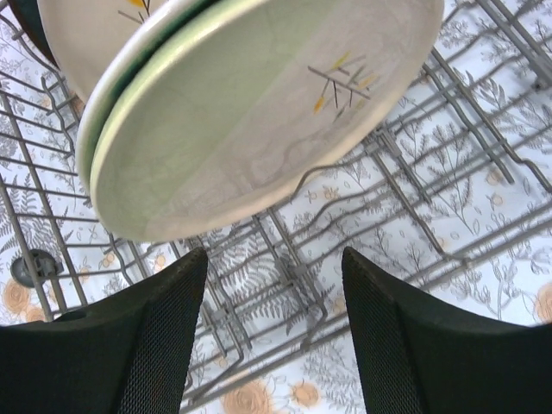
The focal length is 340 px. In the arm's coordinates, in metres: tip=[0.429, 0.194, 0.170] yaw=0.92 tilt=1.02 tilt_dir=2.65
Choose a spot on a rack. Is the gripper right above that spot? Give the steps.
Rack: pixel (271, 259)
Spot straight below the gripper: (319, 255)
Gap right in the picture ≈ -0.043 m
Gap up in the picture ≈ -0.004 m
Picture right, in the arm's axes = (cos(yaw), sin(yaw)) = (cos(0.92), sin(0.92)) = (0.606, 0.796)
Picture up, in the arm's axes = (-sin(yaw), cos(yaw)) = (-0.796, 0.606)
Move = gap right · picture right + gap up · picture up = -0.043 · (0.606, 0.796) + (-0.004) · (-0.796, 0.606) = (-0.023, -0.037) m
Goal = tip + move = (0.429, 0.194) + (-0.023, -0.037) = (0.406, 0.157) m
Length of the move = √((-0.023)² + (-0.037)²) = 0.044 m
Lined up (within 0.02 m)? 0.044 ≥ 0.02, so no
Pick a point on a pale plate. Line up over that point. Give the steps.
Pale plate: pixel (263, 90)
Spot straight below the gripper: (319, 255)
Gap right in the picture ≈ -0.002 m
Gap up in the picture ≈ 0.072 m
Picture right, in the arm's axes = (cos(yaw), sin(yaw)) = (cos(0.92), sin(0.92)) = (0.606, 0.796)
Picture up, in the arm's axes = (-sin(yaw), cos(yaw)) = (-0.796, 0.606)
Move = gap right · picture right + gap up · picture up = -0.002 · (0.606, 0.796) + 0.072 · (-0.796, 0.606) = (-0.059, 0.042) m
Goal = tip + move = (0.429, 0.194) + (-0.059, 0.042) = (0.370, 0.236) m
Length of the move = √((-0.059)² + 0.042²) = 0.072 m
Already lined up (within 0.02 m)? 0.072 ≥ 0.02, so no
